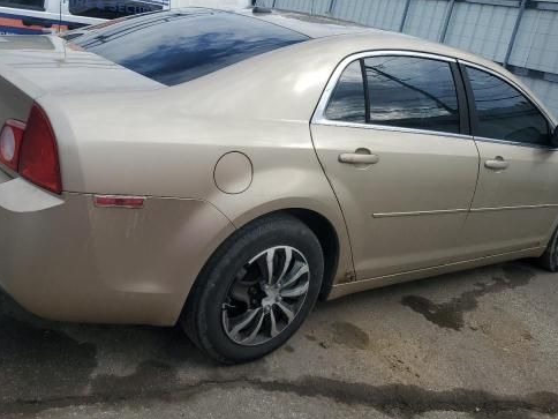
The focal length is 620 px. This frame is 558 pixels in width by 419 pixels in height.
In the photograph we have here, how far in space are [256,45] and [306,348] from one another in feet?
4.87

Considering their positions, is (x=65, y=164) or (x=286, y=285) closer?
(x=65, y=164)

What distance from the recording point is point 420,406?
9.35ft

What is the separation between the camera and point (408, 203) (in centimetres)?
317

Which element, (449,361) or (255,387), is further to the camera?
(449,361)

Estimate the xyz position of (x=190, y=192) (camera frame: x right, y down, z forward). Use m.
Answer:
(-0.33, -0.07, 2.34)

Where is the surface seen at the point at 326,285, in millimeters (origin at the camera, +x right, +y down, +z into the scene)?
(240, 382, 3133)

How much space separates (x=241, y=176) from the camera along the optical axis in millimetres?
2477

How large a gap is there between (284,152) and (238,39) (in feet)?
2.35

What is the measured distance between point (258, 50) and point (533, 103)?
6.96 ft

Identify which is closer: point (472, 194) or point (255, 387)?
point (255, 387)

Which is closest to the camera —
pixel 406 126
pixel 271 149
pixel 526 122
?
pixel 271 149

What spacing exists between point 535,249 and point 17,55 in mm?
3587

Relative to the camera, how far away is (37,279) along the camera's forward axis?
223 centimetres

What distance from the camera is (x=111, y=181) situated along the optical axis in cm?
219

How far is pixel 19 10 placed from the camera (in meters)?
5.68

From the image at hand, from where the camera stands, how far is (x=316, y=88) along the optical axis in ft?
9.15

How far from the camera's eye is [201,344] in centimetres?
267

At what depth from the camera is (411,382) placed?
300 centimetres

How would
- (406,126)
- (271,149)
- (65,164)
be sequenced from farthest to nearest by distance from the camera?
(406,126) → (271,149) → (65,164)

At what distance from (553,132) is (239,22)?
2207 millimetres

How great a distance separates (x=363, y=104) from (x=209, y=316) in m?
1.24

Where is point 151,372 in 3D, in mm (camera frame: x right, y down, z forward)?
(-550, 702, 2694)
